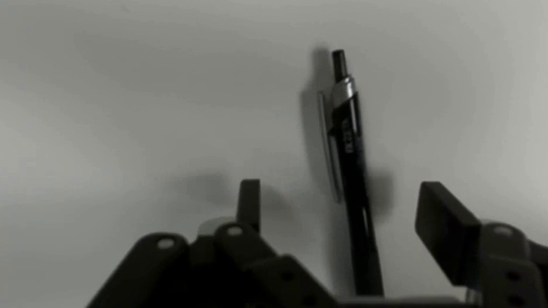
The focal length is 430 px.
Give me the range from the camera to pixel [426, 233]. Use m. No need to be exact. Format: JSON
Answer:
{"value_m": 0.16}
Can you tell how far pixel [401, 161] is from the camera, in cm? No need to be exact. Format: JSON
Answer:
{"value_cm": 18}
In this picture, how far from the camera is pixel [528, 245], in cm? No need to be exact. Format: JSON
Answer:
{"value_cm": 12}
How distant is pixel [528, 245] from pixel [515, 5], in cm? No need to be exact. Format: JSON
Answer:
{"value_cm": 9}
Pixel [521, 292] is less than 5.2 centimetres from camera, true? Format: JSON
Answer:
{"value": false}
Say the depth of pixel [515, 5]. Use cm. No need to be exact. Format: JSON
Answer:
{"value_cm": 16}
